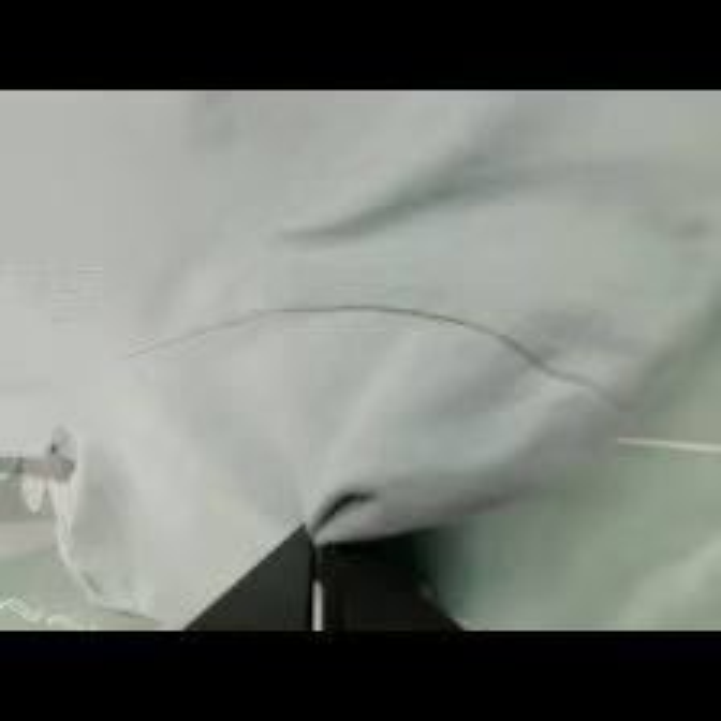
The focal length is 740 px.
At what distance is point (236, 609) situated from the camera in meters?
0.139

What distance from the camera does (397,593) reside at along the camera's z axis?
146mm

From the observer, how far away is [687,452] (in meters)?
0.179

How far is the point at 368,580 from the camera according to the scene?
0.501ft

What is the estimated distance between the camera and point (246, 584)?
152 millimetres
